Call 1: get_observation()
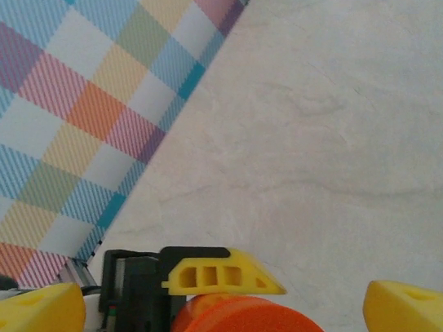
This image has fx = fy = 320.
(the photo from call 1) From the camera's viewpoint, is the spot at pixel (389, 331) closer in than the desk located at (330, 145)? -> Yes.
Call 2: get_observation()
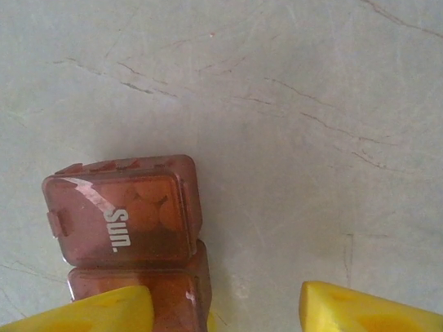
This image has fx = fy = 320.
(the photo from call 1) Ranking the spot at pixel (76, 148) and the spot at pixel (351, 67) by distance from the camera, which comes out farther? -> The more distant is the spot at pixel (76, 148).
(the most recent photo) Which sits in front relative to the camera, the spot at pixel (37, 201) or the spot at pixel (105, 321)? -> The spot at pixel (105, 321) is closest.
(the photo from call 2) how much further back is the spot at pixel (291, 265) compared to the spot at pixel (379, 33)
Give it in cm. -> Something like 2.2 centimetres.
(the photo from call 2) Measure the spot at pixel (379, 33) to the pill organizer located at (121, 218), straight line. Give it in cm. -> About 8.4 centimetres.
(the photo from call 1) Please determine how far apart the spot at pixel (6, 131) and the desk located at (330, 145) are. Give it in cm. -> I'd say 52.5 centimetres.
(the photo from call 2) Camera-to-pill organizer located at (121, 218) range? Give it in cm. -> Close to 8.4 centimetres.
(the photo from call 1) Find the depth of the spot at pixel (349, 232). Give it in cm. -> It's roughly 37.0 centimetres from the lens.
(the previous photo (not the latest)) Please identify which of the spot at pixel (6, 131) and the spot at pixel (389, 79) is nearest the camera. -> The closer one is the spot at pixel (389, 79).
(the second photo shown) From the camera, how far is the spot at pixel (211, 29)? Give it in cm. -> It's roughly 9.1 centimetres from the lens.
